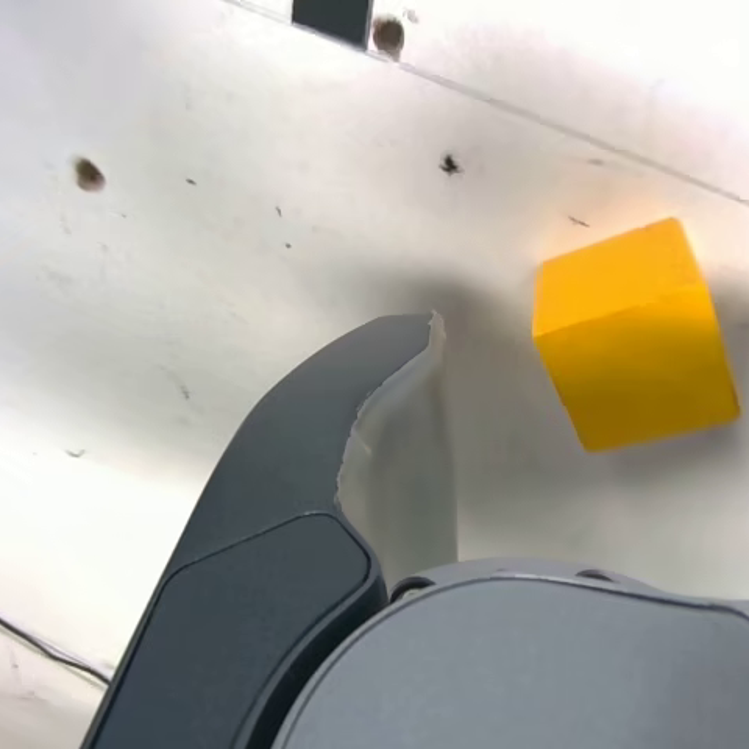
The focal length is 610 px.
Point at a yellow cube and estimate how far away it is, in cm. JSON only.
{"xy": [629, 344], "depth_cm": 14.2}
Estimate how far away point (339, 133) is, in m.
0.166
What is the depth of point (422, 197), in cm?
17.2
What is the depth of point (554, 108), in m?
0.153
